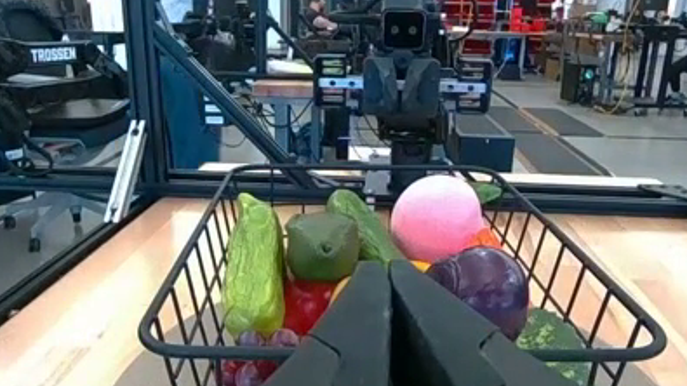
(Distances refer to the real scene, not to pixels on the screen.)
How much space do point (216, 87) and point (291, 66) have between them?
1739 millimetres

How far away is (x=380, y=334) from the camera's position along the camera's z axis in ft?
0.24

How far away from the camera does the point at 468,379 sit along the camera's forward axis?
0.07m

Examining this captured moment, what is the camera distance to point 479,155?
2.69m

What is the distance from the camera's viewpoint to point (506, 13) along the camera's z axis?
18.624 ft

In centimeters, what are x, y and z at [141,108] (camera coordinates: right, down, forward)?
(-28.3, -11.8, 77.6)

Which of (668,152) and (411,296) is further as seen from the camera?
(668,152)

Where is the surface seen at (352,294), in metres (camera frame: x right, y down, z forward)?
(0.001, 0.016, 0.089)

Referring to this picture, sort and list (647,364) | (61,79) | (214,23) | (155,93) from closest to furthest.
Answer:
1. (647,364)
2. (155,93)
3. (61,79)
4. (214,23)

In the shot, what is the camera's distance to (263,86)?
2.18m

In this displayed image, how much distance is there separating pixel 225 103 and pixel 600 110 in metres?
5.91

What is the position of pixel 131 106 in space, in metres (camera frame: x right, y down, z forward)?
(-0.299, -0.121, 0.779)

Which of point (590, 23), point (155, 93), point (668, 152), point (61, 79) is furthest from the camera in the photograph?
point (590, 23)

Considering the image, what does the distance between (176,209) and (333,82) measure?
0.29m

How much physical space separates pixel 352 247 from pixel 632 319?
0.29 metres

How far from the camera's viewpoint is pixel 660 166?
4187 mm

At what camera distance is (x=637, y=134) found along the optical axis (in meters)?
5.12

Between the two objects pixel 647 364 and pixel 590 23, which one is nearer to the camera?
pixel 647 364

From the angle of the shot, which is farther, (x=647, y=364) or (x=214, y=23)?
(x=214, y=23)

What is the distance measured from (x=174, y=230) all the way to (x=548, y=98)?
6059 millimetres

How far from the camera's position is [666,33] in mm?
5502

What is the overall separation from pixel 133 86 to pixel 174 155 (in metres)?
0.18

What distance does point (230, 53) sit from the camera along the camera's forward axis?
2.29m
